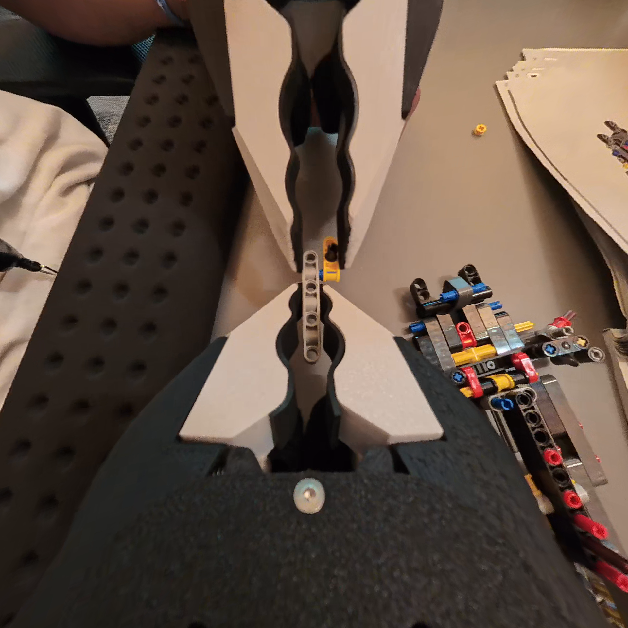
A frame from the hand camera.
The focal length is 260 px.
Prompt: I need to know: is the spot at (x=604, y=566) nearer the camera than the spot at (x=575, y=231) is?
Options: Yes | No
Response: Yes

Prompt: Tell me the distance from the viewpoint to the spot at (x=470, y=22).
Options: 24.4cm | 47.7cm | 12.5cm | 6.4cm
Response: 24.4cm

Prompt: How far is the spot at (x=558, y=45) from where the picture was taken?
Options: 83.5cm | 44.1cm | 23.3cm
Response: 23.3cm

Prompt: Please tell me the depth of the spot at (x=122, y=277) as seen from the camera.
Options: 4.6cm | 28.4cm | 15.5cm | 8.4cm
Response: 15.5cm

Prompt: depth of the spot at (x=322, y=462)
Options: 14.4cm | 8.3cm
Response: 14.4cm

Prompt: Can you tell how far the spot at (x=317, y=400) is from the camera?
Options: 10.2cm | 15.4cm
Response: 15.4cm

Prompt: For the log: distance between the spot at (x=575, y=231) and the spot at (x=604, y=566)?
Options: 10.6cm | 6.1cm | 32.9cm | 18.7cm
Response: 18.7cm

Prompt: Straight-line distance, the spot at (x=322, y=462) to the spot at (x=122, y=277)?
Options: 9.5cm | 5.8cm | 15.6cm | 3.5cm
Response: 15.6cm

